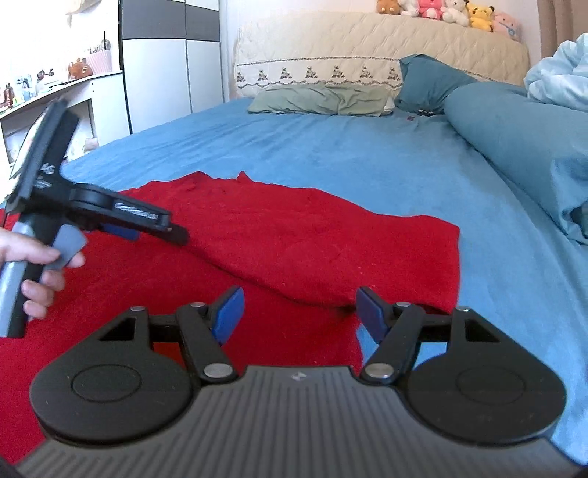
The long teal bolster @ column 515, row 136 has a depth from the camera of 35 centimeters.
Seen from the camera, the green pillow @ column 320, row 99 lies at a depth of 107 centimeters.
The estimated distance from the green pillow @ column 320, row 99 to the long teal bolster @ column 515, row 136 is 88 centimeters.
